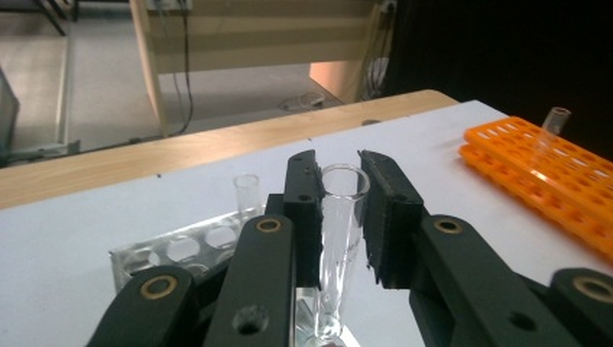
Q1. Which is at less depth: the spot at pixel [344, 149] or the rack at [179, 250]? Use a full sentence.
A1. From the camera's viewpoint, the closer of the spot at pixel [344, 149] and the rack at [179, 250] is the rack at [179, 250].

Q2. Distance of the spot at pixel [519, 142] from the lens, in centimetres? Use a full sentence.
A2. Along the camera's viewing axis, the spot at pixel [519, 142] is 40.4 centimetres out.

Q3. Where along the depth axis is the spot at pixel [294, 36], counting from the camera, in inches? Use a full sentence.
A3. In this image, the depth of the spot at pixel [294, 36] is roughly 63.1 inches.

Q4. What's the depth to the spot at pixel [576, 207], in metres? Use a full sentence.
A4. The depth of the spot at pixel [576, 207] is 0.323 metres.

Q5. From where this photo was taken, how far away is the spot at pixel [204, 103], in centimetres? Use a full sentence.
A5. The distance from the camera to the spot at pixel [204, 103] is 190.2 centimetres.

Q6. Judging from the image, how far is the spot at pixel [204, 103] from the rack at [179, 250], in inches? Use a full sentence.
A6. Measured point to point, the spot at pixel [204, 103] and the rack at [179, 250] are 73.1 inches apart.

